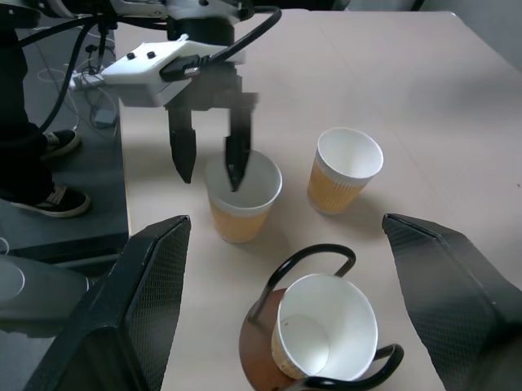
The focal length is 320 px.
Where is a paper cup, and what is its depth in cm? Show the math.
Pixel: (348, 156)
Edge pixels: (336, 213), (355, 130)
Apparent size = sqrt((355 - 336)**2 + (213 - 130)**2) = 85 px
Actual size ~ 9.8 cm
Distance from the camera = focal length * actual size / apparent size = 320 * 9.8 / 85 = 36.9 cm
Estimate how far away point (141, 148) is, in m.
0.407
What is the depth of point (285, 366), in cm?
24.8
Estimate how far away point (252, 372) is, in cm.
27.9
